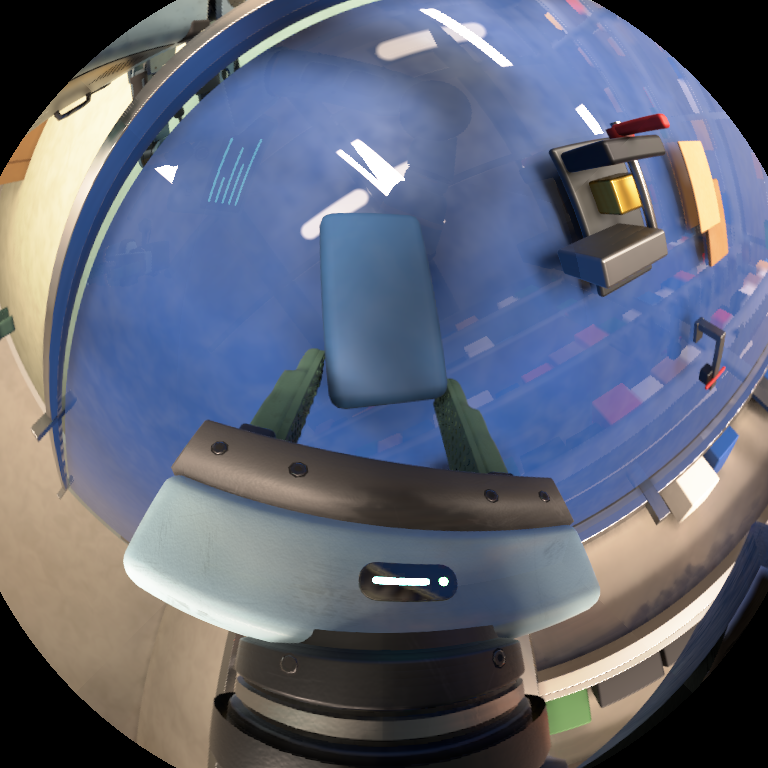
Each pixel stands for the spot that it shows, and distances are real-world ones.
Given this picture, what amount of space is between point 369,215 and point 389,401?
0.11m

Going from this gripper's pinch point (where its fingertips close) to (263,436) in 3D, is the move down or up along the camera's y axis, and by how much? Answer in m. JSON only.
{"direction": "down", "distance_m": 0.017}

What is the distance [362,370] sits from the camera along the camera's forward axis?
0.423 feet

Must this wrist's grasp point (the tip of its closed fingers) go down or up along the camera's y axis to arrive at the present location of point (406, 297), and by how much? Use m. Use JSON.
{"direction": "up", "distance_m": 0.043}

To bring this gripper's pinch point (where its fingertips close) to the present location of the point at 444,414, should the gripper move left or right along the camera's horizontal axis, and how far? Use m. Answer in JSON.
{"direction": "right", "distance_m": 0.033}

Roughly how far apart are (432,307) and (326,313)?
0.06m

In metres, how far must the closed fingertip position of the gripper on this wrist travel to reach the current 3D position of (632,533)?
1.49

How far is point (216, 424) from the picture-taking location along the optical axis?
60mm

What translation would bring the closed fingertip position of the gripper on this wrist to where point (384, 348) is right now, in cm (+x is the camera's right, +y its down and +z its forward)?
(0.1, -1.5, -2.1)

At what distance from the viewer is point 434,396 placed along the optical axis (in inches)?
5.47

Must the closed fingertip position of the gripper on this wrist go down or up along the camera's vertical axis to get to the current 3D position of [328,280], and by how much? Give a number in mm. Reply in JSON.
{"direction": "up", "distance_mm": 52}

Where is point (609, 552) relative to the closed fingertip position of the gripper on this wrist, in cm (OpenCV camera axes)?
(105.6, 79.2, 56.9)

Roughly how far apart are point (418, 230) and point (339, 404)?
0.12m

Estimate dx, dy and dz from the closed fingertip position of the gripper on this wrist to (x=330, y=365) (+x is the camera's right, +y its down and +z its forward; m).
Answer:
(-0.026, -0.006, -0.024)

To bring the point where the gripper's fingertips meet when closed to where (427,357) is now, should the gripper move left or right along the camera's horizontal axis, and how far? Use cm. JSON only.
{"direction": "right", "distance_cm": 2.4}

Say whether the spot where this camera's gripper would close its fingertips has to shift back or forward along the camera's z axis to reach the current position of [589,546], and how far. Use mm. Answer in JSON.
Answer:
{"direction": "forward", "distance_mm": 664}

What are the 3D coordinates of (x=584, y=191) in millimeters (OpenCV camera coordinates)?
(162, -156, 127)

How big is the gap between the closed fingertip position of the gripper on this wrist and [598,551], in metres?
1.43

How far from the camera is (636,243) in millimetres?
100

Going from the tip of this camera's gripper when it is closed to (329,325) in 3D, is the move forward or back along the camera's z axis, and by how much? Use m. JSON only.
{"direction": "back", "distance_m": 0.024}
